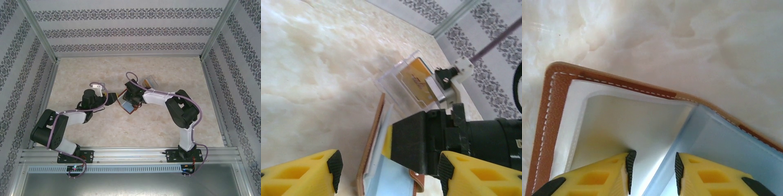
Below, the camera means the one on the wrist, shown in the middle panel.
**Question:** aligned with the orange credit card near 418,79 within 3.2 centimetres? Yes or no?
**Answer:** No

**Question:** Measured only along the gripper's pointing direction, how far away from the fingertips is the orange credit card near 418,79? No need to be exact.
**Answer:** That'd be 23 centimetres.

